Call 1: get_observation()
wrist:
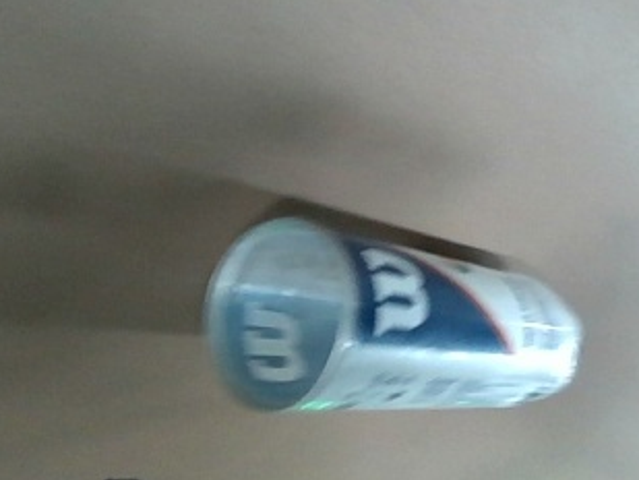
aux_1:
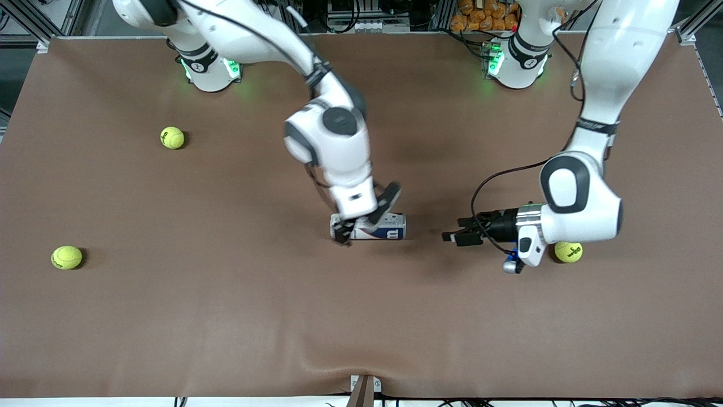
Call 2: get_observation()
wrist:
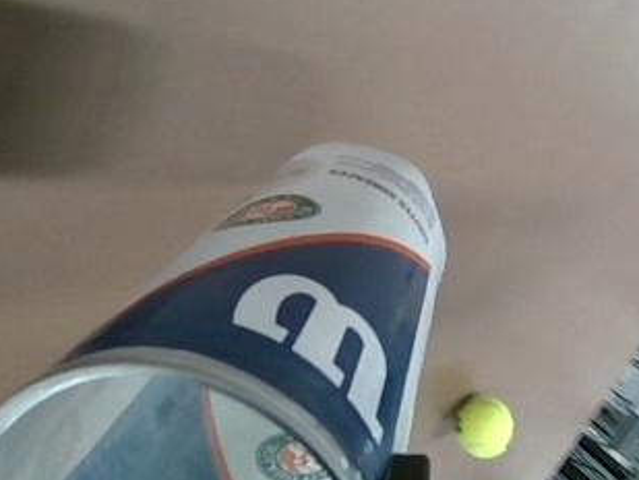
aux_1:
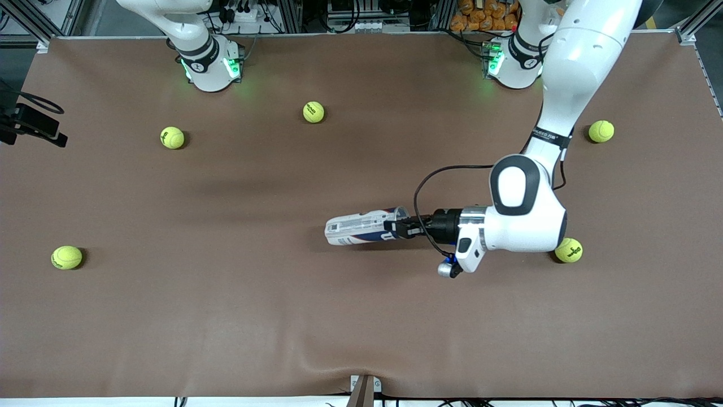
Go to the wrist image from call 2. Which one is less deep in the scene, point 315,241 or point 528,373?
point 315,241
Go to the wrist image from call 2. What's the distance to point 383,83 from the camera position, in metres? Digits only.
0.480
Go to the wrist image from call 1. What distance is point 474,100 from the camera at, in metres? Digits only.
0.362
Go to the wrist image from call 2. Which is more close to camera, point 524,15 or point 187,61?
point 187,61
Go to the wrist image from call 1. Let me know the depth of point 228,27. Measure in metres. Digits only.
0.274
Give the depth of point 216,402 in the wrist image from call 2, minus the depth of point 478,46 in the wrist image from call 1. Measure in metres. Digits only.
-0.137
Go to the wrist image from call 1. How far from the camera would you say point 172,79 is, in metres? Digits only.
0.275
